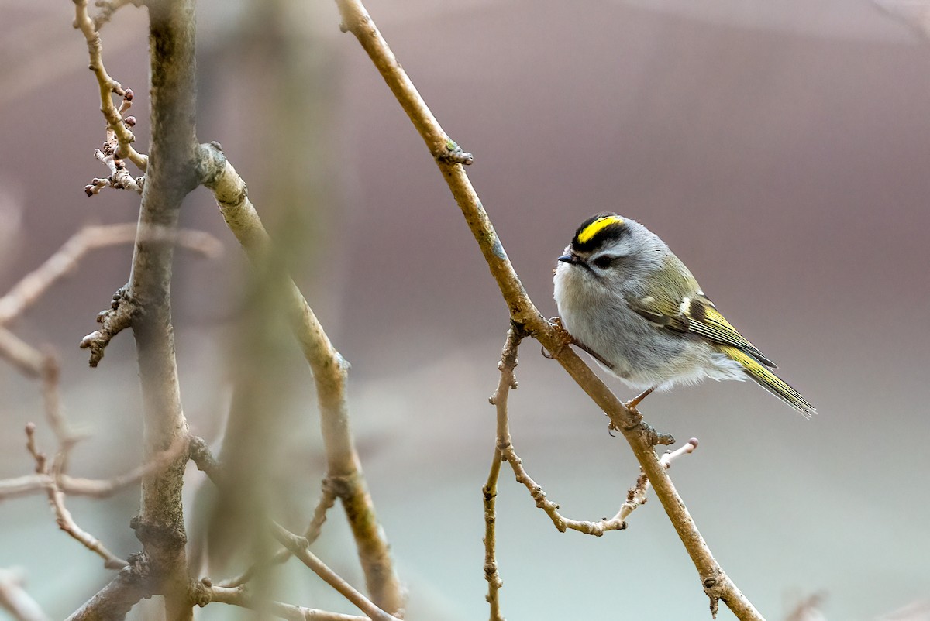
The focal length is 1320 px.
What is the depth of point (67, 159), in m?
0.53
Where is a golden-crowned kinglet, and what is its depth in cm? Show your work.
Position in the image: (651, 313)
Edge pixels: (566, 252), (809, 416)
Apparent span = sqrt((809 - 566)^2 + (416 - 252)^2) = 293 px
Real span: about 10.0 cm
Distance = focal length * real span / apparent span = 1320 * 10.0 / 293 = 45.1 cm
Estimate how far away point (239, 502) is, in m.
0.23
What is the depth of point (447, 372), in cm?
41.2
